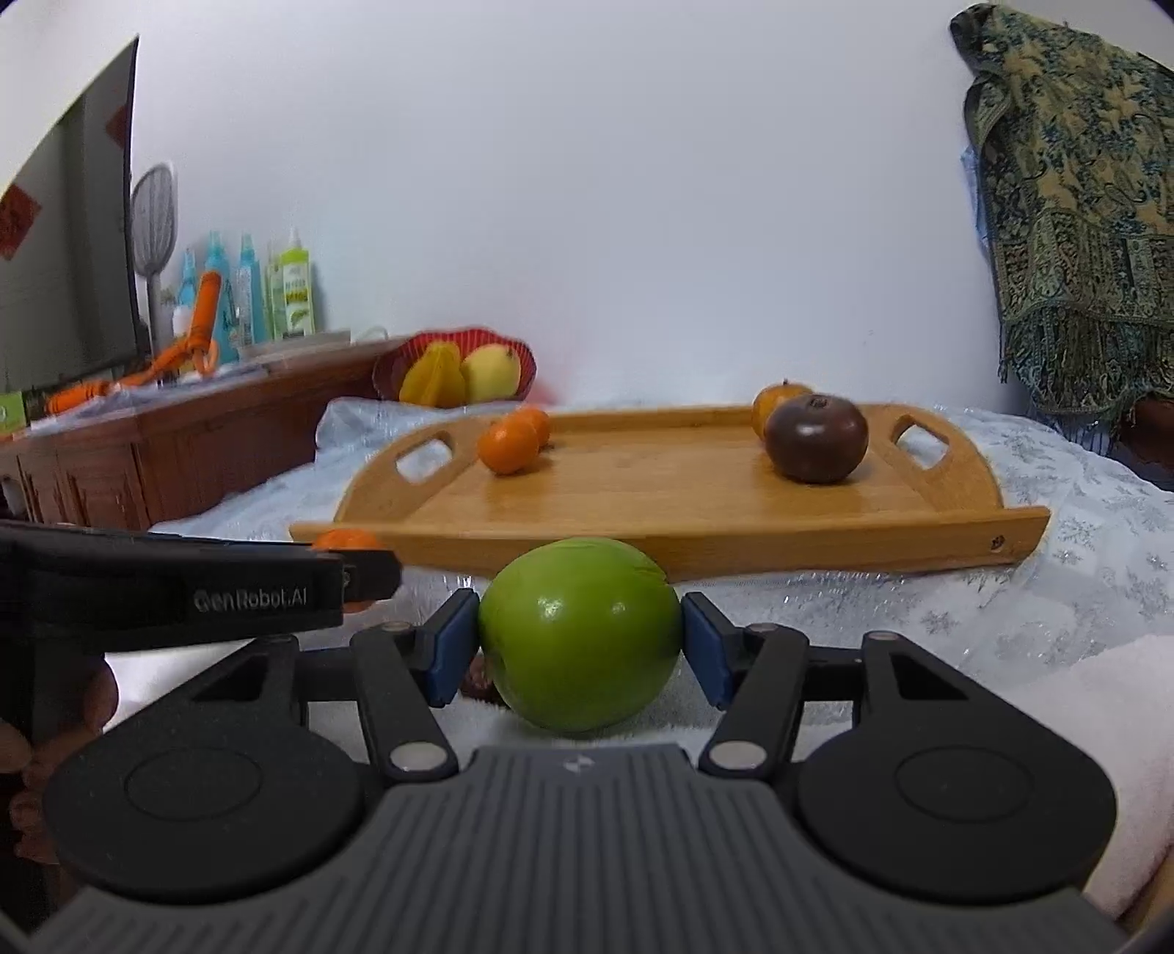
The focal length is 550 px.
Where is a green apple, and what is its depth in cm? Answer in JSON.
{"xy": [580, 621], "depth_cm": 11.4}
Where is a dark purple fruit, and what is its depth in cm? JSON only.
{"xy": [817, 435], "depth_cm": 28.8}
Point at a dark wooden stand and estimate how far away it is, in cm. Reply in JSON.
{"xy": [169, 461], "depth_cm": 40.6}
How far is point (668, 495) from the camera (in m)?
0.313
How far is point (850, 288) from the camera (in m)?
0.686
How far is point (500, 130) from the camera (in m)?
0.735
